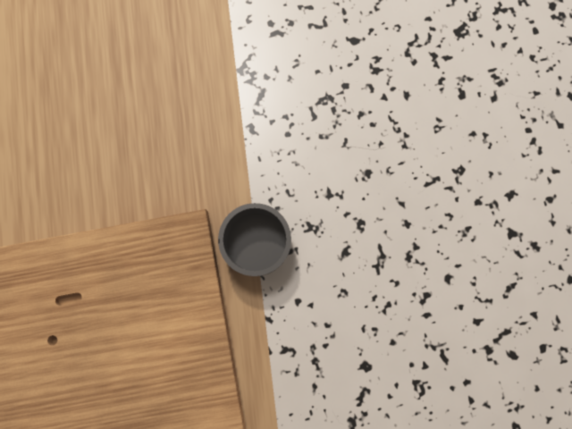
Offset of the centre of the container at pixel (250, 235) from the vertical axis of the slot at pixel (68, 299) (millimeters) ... 117 mm
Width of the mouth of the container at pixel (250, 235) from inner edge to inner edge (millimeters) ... 37 mm
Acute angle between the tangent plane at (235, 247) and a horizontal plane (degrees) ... 0 deg
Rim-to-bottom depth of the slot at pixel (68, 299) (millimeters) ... 5 mm
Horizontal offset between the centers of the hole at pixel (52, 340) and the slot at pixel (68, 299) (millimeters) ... 26 mm
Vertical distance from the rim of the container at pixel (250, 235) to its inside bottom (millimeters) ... 23 mm
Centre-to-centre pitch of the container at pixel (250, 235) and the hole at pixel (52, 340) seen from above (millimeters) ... 134 mm
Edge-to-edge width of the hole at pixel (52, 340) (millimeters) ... 6 mm
